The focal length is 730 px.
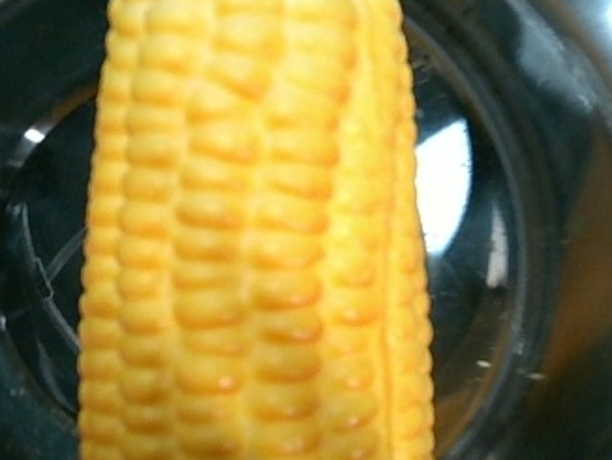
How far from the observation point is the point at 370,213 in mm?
99

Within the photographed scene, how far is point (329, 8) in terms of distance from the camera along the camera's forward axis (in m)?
0.095

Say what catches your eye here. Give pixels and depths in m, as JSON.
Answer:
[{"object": "cob", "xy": [254, 252], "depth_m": 0.093}]

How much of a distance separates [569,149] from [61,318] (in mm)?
143

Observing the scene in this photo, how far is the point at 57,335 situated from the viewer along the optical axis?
0.209 meters

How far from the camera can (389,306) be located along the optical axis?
10.5 cm

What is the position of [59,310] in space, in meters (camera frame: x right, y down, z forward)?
(-0.069, 0.023, 0.208)

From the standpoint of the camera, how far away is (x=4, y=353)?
0.682ft

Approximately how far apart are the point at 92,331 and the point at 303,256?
3.0 centimetres

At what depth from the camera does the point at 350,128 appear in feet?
0.319

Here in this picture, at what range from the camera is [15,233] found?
208 millimetres

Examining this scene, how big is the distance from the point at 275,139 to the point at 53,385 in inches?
5.64

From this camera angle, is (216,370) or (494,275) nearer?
(216,370)

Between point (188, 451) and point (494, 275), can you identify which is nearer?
point (188, 451)

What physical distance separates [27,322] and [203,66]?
0.463 feet

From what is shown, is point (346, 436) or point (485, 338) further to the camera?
point (485, 338)

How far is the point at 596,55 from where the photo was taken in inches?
5.30

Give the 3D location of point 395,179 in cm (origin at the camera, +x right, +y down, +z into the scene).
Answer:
(1.3, -0.7, 10.5)
